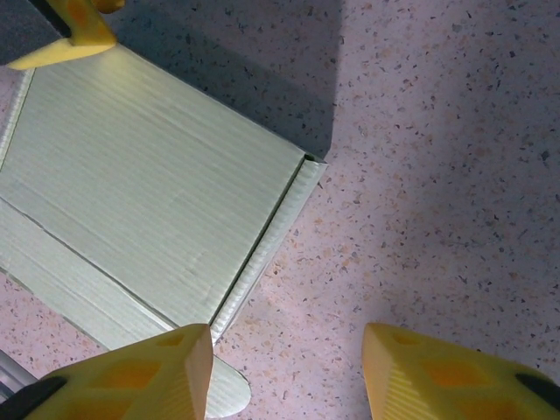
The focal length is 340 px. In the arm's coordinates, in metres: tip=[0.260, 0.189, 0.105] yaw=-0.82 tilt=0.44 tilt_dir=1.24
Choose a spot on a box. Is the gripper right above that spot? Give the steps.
Box: at (150, 203)
Spot straight below the gripper: (323, 263)
Error right in the picture ≈ -0.075 m
Error up in the picture ≈ 0.035 m
Picture right, in the arm's axes = (cos(yaw), sin(yaw)) = (cos(-0.82), sin(-0.82)) = (0.682, -0.731)
Picture up, in the arm's axes = (-sin(yaw), cos(yaw)) = (0.731, 0.682)
Move = error right × picture right + error up × picture up = -0.075 × (0.682, -0.731) + 0.035 × (0.731, 0.682) = (-0.026, 0.079) m
New position = tip + move = (0.260, 0.189) + (-0.026, 0.079) = (0.234, 0.268) m
Length of the move = √((-0.026)² + 0.079²) = 0.083 m
Lined up (within 0.02 m)? 0.083 ≥ 0.02, so no
